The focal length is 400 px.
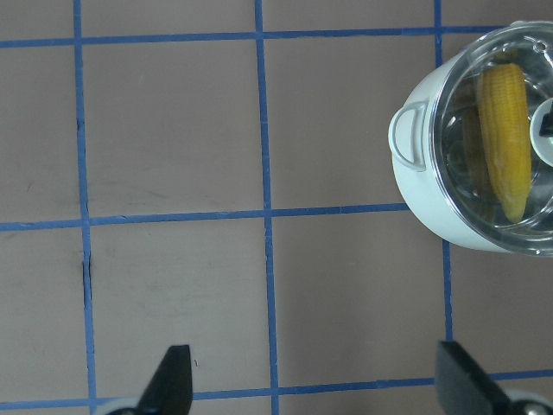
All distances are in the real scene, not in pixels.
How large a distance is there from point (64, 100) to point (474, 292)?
60.6 cm

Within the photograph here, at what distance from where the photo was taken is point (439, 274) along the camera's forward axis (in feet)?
1.773

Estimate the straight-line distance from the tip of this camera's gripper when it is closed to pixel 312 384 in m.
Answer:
0.416

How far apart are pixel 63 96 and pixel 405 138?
0.440 meters

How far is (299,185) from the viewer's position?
0.536 metres

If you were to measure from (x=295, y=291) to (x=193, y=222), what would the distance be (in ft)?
0.536

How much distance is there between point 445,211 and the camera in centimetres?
43.3

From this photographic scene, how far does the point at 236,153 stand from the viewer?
1.750 feet

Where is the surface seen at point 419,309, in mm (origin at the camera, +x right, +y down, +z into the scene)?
(188, 138, 539)

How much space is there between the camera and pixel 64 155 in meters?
0.527

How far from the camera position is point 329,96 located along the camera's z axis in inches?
21.16

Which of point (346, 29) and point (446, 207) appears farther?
point (346, 29)

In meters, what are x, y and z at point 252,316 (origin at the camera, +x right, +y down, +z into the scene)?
(-0.037, 0.147, 0.533)

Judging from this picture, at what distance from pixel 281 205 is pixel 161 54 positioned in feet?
0.842

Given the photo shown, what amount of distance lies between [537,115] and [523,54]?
4.47 inches

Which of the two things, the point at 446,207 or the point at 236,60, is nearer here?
the point at 446,207

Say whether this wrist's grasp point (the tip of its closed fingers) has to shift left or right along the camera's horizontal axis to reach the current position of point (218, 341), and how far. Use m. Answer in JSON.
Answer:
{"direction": "left", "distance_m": 0.094}

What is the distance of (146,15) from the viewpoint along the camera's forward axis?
0.530 metres

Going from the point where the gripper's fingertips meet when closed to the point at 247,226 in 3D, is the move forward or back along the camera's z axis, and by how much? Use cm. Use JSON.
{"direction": "forward", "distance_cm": 37.3}

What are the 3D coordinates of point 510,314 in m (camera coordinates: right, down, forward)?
(0.313, 0.146, 0.543)

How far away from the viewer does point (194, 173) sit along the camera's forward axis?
20.93 inches

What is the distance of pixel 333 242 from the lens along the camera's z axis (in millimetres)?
537

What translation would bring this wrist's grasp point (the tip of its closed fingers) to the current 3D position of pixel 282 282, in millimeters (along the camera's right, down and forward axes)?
(-8, 42, 374)

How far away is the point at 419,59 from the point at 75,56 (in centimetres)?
46.0
